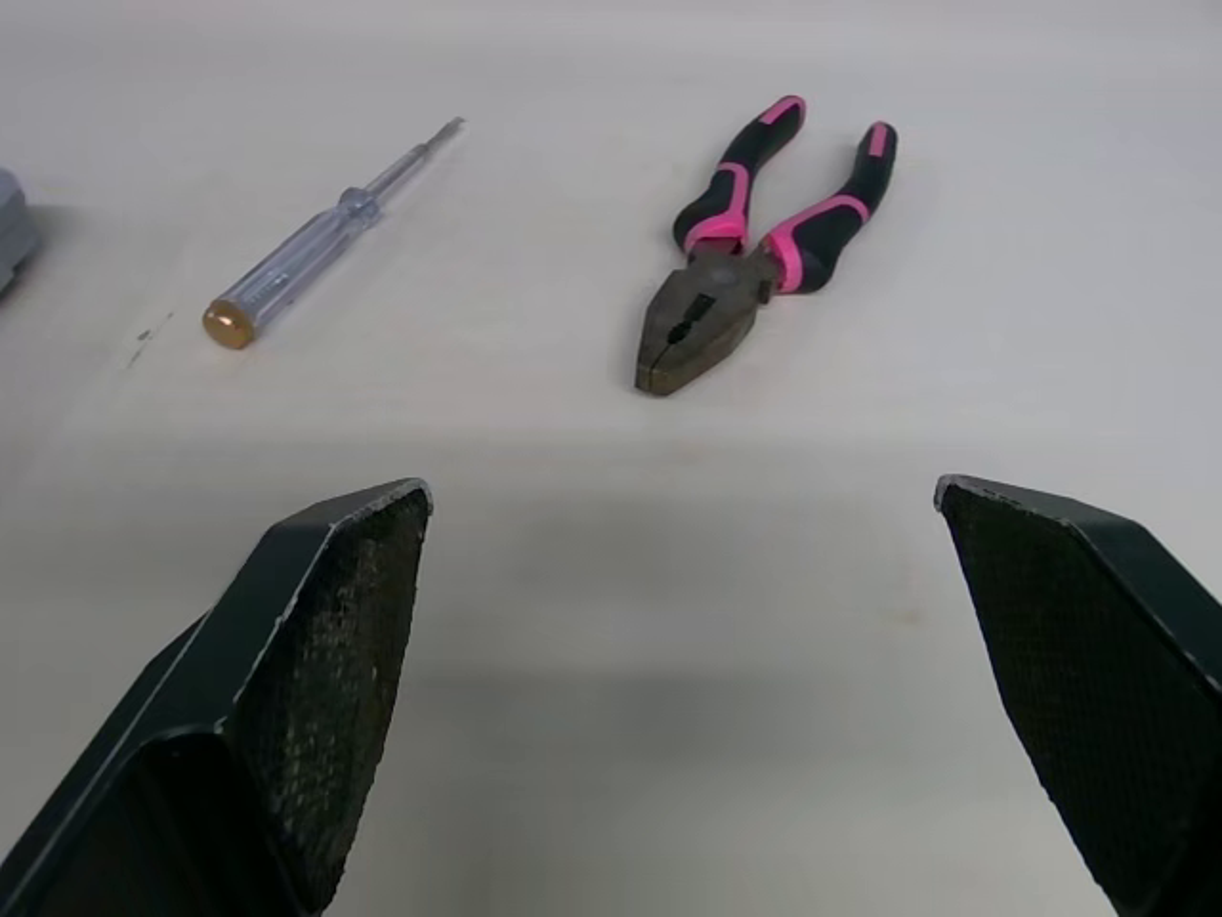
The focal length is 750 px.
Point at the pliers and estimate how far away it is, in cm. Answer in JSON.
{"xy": [701, 314], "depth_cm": 19.7}
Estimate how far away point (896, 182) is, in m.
0.269
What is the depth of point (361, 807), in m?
0.075
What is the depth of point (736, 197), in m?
0.230
